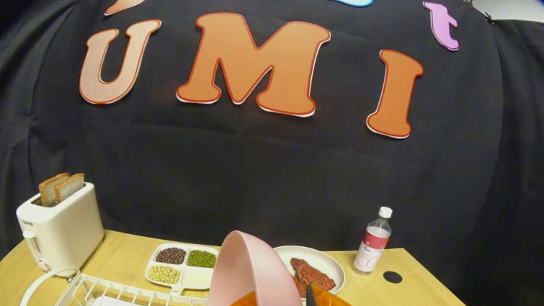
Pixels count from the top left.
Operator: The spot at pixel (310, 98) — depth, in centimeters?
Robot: 56.9 centimeters
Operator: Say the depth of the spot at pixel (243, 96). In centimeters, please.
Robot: 55.5 centimeters
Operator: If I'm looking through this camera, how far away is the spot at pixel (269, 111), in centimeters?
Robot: 56.7 centimeters
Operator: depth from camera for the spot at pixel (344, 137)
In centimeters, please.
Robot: 59.3 centimeters
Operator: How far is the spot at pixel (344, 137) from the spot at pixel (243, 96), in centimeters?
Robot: 28.0 centimeters
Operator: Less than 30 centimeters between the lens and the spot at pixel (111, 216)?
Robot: no
